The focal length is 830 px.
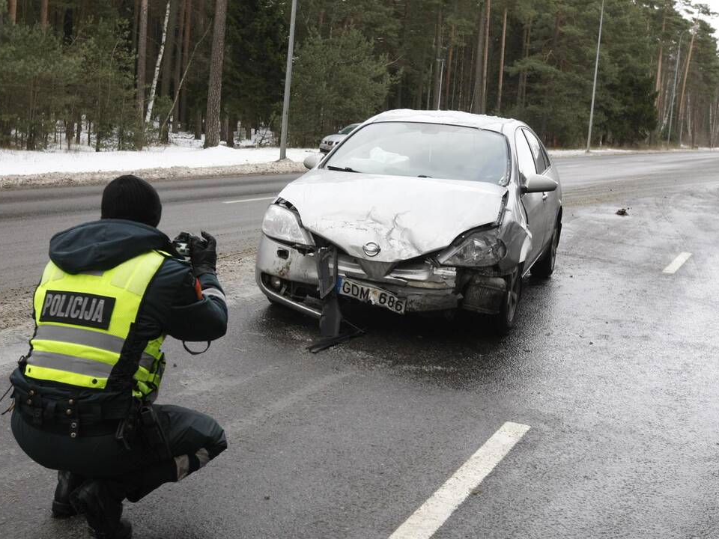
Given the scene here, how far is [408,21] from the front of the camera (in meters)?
65.4

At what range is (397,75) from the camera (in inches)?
1735

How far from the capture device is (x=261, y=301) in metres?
7.43

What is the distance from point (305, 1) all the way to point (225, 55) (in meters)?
11.1

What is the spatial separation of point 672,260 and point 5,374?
8.64 metres

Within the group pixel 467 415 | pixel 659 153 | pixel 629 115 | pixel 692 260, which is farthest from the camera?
pixel 629 115

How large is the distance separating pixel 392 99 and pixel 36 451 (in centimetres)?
7531

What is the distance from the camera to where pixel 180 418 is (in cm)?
326

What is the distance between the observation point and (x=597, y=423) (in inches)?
194

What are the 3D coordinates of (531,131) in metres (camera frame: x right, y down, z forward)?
(1.94, -1.56, 9.42)

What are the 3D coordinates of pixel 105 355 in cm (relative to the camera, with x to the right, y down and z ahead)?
(-90, 31, 295)

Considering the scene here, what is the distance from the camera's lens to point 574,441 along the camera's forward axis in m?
4.62

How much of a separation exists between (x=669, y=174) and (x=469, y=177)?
25560 mm

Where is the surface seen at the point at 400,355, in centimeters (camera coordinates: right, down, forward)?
(30, 63, 606)

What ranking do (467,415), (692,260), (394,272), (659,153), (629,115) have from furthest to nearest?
(629,115) → (659,153) → (692,260) → (394,272) → (467,415)

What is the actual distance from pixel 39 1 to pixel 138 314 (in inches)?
1952

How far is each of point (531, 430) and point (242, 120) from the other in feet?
164

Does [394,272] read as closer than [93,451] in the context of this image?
No

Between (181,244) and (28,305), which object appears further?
(28,305)

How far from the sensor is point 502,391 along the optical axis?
5430 mm

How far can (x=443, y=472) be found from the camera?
4.10 meters

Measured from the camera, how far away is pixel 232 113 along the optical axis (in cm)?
4734

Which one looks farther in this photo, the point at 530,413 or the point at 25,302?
the point at 25,302
